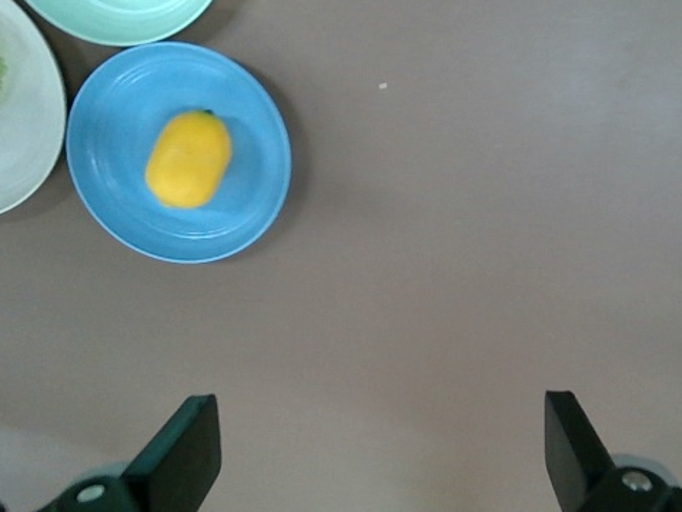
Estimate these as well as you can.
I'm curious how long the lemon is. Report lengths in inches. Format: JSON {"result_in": 3.3}
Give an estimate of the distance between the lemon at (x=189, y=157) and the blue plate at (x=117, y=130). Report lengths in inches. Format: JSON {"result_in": 3.7}
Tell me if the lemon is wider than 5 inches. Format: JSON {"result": false}
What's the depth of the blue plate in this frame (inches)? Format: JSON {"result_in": 19.2}
